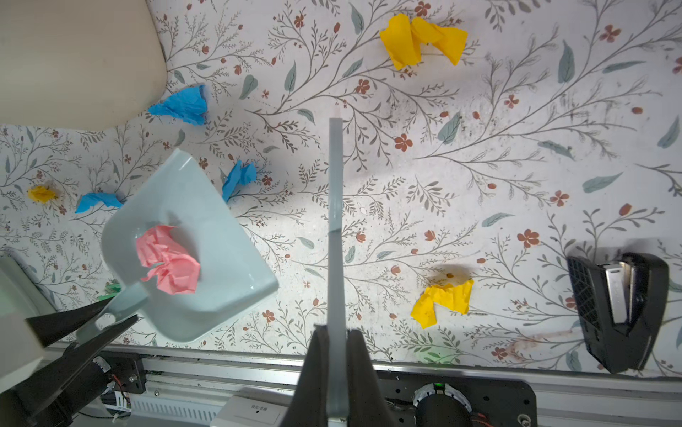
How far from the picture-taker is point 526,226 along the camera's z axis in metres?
0.250

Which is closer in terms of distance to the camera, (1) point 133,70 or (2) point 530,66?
(2) point 530,66

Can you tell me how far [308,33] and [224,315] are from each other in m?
0.298

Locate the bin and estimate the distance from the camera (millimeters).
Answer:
(74,55), 237 millimeters

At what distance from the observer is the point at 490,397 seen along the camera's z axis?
0.933ft

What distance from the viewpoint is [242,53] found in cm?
30.6

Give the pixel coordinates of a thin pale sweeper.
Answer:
(335, 221)

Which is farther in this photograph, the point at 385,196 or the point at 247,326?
the point at 247,326

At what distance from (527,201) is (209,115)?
401 mm

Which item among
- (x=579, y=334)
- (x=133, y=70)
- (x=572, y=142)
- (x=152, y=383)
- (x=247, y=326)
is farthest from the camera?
(x=152, y=383)

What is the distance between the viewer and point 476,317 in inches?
10.89

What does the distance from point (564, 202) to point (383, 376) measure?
0.282m

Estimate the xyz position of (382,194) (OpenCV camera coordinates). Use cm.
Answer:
(5.2, -1.6, 28.4)

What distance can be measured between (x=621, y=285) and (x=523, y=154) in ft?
0.456

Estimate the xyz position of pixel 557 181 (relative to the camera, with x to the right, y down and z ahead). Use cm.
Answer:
(21.9, -2.5, 23.8)

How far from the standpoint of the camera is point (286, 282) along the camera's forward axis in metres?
0.336

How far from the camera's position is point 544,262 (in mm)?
251

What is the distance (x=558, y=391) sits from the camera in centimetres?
26.5

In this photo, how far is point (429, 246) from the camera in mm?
279
